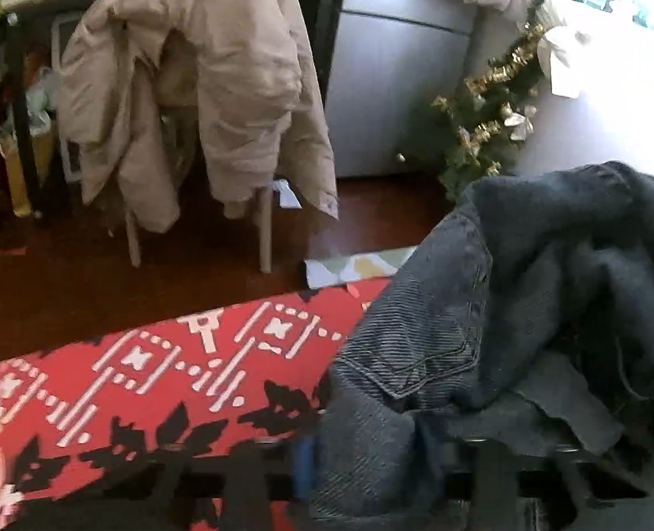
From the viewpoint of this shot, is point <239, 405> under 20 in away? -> yes
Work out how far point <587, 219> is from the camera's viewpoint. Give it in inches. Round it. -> Maybe 7 in.
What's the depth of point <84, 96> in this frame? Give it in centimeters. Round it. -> It's roughly 67 cm from the lens.
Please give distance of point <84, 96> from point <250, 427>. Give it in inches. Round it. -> Just about 31 in.
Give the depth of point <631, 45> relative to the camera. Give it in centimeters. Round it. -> About 75 cm.
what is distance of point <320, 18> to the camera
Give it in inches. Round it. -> Its depth is about 45 in.
